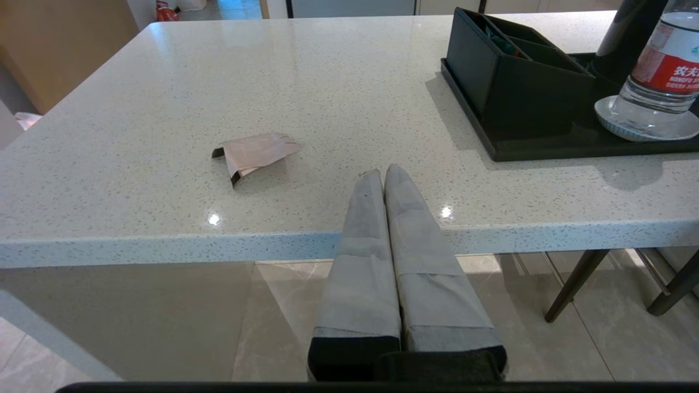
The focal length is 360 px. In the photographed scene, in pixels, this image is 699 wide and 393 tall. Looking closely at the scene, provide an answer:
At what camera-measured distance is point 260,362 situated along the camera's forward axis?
1072mm

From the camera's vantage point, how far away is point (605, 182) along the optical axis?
360 millimetres

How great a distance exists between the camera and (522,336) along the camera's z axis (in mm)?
1094

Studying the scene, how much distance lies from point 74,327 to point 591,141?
26.74 inches

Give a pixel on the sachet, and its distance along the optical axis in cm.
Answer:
(257, 153), 36.3 cm

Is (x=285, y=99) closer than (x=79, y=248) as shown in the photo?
No

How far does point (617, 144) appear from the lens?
0.381 m

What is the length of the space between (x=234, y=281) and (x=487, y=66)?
952 mm

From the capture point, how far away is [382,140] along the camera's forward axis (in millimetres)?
416

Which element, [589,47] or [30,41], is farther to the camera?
[30,41]

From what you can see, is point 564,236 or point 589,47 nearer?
point 564,236

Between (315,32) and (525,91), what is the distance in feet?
1.427

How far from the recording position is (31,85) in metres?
1.472

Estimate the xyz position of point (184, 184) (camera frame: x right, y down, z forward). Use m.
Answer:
(-0.168, -0.015, 0.361)

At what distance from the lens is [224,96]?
0.492 meters

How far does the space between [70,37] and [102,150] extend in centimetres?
183.2

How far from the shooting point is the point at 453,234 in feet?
1.049

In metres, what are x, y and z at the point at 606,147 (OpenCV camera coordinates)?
(0.277, -0.057, 0.379)
